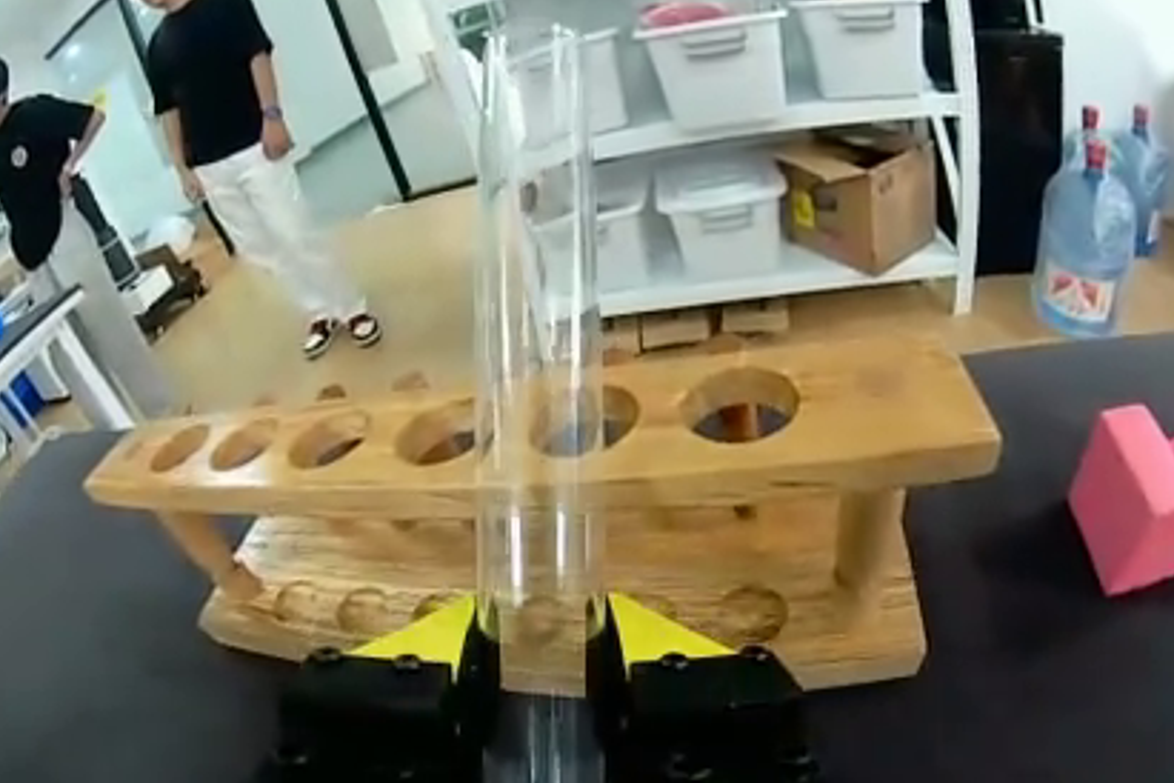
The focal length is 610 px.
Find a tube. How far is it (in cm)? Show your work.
Location: (535, 258)
Opposite edges: (478, 520), (601, 520)
Size in the image = 601 - 478 = 123 px
Actual size ≈ 2.2 cm
Depth = focal length × actual size / size in the image = 610 × 2.2 / 123 = 10.9 cm
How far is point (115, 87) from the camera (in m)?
3.123
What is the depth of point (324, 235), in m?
1.962
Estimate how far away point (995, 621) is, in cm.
12.6
